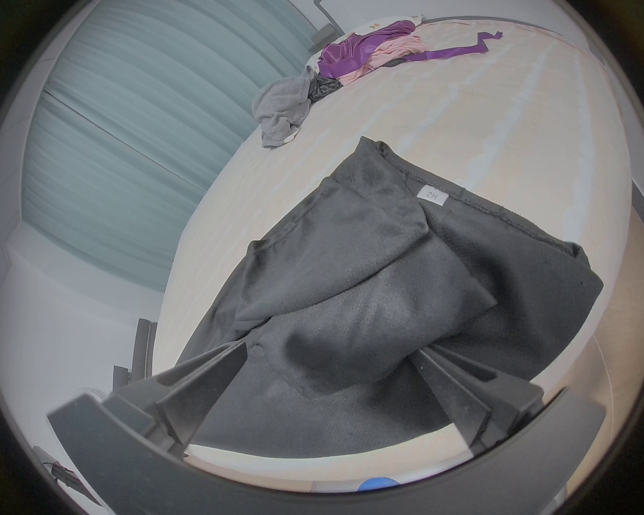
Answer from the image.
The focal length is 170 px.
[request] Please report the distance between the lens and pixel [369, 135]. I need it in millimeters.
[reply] Roughly 177mm
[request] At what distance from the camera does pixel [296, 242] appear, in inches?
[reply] Roughly 6.3in
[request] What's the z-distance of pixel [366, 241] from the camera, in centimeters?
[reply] Roughly 10.4cm
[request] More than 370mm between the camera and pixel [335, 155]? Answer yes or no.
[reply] No
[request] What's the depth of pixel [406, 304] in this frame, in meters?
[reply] Roughly 0.080m
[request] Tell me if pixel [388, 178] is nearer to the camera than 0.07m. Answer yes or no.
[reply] No
